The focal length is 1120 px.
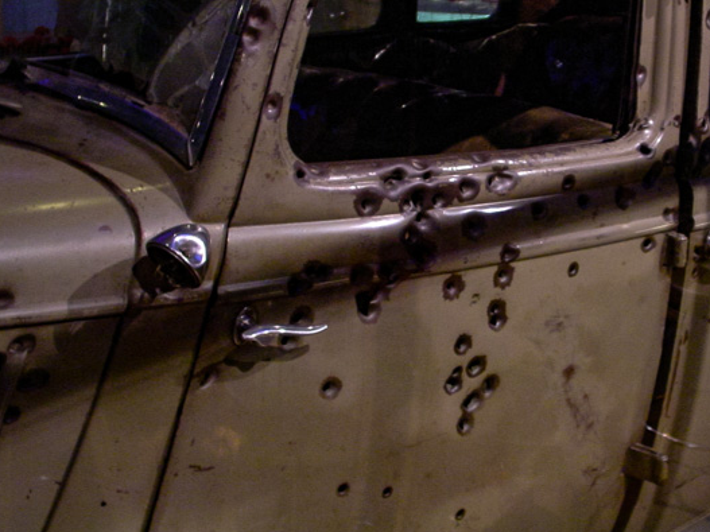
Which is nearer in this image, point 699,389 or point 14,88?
point 14,88

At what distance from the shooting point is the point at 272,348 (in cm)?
167

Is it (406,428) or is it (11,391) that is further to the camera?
(406,428)

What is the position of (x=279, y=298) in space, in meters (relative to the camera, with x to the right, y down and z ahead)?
(-0.11, 0.05, 1.69)

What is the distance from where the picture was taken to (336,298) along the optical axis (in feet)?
5.70

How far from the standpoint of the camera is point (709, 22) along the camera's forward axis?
2.09m

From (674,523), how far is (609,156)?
3.06ft

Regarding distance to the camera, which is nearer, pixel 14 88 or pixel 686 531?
pixel 14 88

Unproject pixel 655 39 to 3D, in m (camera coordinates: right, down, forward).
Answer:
(0.56, -0.42, 2.03)

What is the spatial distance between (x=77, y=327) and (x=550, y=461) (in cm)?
96

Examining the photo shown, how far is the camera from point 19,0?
321cm

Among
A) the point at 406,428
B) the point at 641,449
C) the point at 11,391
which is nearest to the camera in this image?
the point at 11,391

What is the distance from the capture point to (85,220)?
1611mm

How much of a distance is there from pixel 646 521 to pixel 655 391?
12.9 inches

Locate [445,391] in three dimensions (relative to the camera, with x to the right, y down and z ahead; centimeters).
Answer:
(15, 21, 189)

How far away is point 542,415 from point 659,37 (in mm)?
735

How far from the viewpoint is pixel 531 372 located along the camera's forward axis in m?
1.99

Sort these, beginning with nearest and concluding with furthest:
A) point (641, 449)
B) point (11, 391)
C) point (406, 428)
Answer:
point (11, 391) → point (406, 428) → point (641, 449)

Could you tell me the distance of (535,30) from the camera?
241 cm

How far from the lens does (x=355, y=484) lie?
1.86m

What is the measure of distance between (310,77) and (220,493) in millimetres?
774

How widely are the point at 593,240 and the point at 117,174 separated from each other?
84 cm

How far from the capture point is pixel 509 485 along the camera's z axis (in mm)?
2064
